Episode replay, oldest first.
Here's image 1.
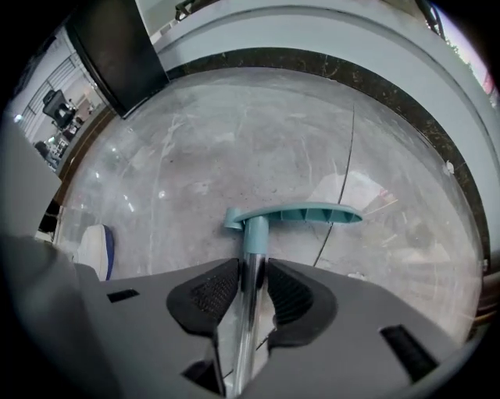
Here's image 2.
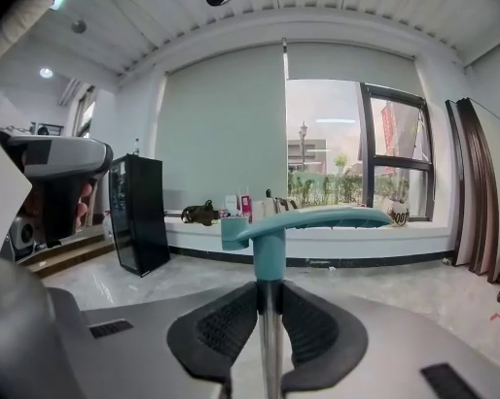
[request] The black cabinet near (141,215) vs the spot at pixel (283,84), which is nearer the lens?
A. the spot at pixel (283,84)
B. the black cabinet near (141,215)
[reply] B.
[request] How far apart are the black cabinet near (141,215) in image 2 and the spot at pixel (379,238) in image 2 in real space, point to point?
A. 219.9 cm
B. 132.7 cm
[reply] A.
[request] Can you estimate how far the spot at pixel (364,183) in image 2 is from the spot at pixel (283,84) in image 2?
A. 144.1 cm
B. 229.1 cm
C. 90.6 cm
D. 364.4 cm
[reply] A.
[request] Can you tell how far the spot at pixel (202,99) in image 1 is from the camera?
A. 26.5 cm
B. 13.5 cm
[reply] A.
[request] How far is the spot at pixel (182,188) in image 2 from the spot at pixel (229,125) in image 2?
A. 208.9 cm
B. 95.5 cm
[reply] B.
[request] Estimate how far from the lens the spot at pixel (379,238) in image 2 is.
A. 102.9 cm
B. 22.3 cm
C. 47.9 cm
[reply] A.
